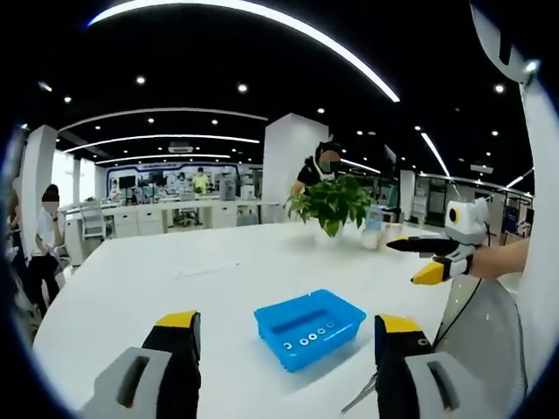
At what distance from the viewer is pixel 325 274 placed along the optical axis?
564 mm

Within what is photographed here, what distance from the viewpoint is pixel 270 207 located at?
367.2cm

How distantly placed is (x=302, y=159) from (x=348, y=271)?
9.767ft

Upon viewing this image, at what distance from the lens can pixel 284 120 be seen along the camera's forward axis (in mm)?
3146

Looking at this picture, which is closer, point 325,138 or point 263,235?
point 263,235

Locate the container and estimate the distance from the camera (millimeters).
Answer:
[301, 307], 344 millimeters

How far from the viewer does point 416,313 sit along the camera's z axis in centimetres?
33.3

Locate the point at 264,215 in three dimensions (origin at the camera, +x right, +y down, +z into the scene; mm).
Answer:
(-562, -249, 3935)

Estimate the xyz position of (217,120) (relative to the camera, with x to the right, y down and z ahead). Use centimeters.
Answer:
(-176.3, -257.9, 369.5)

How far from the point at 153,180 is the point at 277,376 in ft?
19.236

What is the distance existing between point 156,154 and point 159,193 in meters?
1.354

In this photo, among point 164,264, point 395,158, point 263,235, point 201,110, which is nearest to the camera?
point 164,264

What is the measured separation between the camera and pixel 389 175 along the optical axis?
6.218 ft

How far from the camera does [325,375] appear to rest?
20.6cm

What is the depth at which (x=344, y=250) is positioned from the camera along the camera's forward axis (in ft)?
2.603

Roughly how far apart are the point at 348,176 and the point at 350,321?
0.662 m

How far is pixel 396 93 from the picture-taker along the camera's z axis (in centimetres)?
175.3

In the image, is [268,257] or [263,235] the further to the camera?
[263,235]
